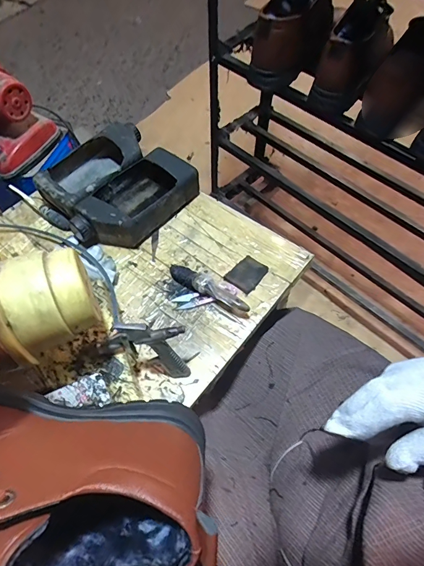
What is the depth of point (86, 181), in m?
0.639
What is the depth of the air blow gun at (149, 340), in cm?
46.9
